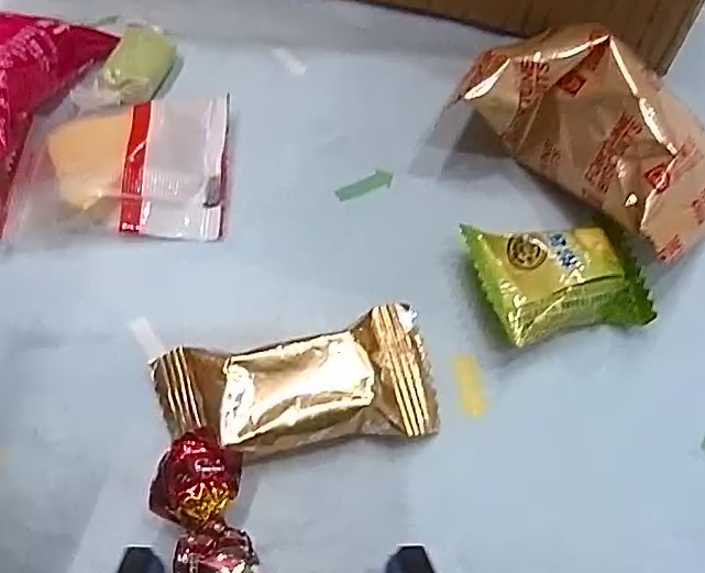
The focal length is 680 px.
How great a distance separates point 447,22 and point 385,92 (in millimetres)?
44

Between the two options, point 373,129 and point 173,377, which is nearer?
point 173,377

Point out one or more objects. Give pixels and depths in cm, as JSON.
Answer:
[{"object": "gold candy", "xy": [298, 390], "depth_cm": 13.7}, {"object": "gold bag", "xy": [606, 138], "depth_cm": 15.3}, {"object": "green sweet", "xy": [557, 286], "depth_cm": 15.0}]

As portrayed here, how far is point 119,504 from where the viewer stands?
5.11 inches

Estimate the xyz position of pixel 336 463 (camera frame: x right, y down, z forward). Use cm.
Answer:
(-0.3, 3.7, 13.8)

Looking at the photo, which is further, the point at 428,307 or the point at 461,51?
the point at 461,51

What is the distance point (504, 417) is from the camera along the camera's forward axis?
14.6 centimetres

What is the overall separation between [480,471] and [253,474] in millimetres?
48

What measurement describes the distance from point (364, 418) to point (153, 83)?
0.12 m

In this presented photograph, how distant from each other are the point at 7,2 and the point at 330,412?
19.9 cm

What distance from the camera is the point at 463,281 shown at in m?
0.16

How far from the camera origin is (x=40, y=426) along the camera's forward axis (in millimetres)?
137

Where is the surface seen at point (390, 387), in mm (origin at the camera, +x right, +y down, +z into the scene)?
(8, 21, 141)

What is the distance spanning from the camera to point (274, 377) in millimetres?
138

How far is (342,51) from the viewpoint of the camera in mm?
202

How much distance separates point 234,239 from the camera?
165mm

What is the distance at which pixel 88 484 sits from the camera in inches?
5.17

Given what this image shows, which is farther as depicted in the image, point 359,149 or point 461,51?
point 461,51
